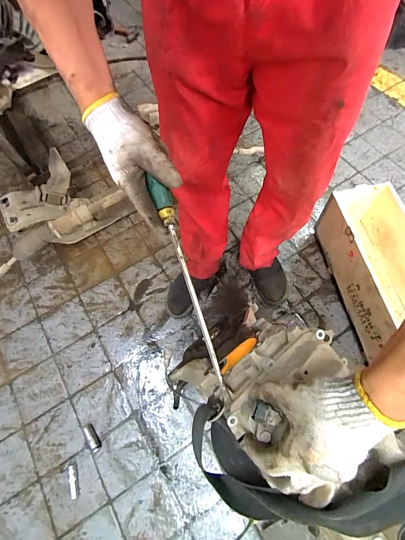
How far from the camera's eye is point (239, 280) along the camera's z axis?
102.3cm

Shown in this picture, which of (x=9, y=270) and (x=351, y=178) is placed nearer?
(x=9, y=270)

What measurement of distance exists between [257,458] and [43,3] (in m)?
0.554

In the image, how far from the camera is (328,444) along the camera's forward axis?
0.264 m

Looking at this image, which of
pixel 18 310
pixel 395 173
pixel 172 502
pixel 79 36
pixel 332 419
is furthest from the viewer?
pixel 395 173

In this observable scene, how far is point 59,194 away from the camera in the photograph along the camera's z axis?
3.332 ft

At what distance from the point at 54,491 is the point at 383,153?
173.0cm

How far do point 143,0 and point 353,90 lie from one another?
359 millimetres

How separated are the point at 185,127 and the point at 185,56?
0.398ft

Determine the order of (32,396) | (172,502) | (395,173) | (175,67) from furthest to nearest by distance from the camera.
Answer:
(395,173), (32,396), (172,502), (175,67)

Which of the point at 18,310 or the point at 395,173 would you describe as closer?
the point at 18,310

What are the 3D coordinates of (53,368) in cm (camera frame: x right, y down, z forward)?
(-49.3, 32.5, 92.2)

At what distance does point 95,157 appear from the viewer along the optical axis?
1293 millimetres

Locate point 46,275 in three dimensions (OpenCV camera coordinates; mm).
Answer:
(-601, 21, 1078)

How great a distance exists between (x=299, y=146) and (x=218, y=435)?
47.9 cm

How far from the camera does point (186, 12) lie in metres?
0.392

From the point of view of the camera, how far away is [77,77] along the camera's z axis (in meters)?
0.340

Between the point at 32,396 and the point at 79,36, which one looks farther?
the point at 32,396

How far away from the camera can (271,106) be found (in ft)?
1.588

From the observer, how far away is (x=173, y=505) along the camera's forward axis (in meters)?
0.759

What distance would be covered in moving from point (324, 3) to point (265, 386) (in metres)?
0.484

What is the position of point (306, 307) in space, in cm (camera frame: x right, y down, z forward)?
(36.0, 12.9, 97.3)

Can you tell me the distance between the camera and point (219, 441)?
375 millimetres
